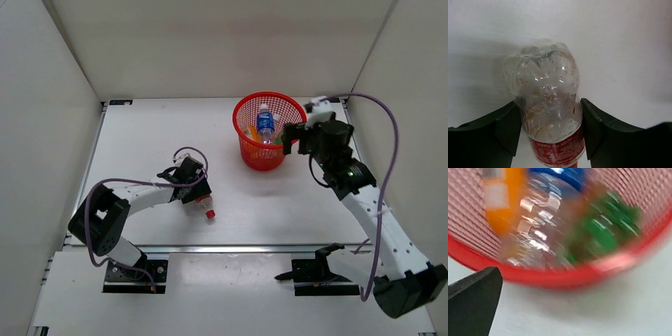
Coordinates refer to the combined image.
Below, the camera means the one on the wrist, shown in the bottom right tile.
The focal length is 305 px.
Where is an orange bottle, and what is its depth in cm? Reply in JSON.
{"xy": [501, 193], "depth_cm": 32.4}
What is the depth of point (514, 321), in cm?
42.0
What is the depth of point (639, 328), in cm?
42.7
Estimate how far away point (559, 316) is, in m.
0.43
